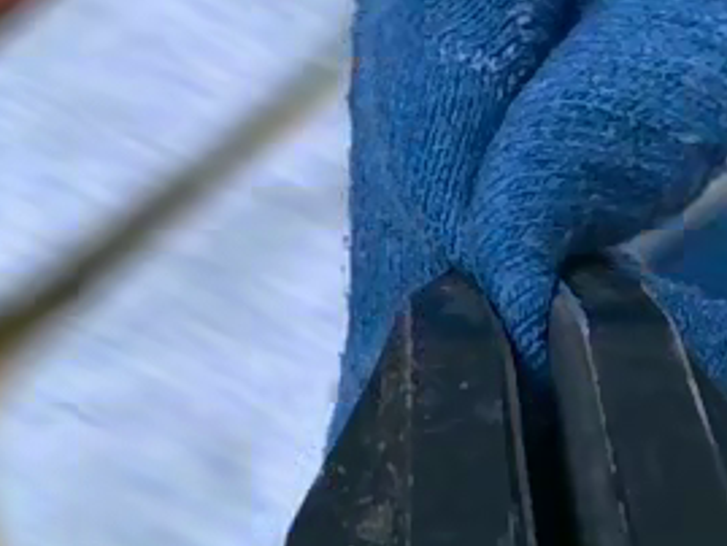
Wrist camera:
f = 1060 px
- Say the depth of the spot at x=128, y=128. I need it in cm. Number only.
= 25.3
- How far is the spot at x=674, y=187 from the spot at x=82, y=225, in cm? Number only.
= 17.5
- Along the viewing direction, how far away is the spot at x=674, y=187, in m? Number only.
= 0.095
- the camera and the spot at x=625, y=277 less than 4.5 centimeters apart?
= no
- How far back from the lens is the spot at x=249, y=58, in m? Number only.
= 0.254
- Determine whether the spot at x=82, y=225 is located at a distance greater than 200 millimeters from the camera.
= yes
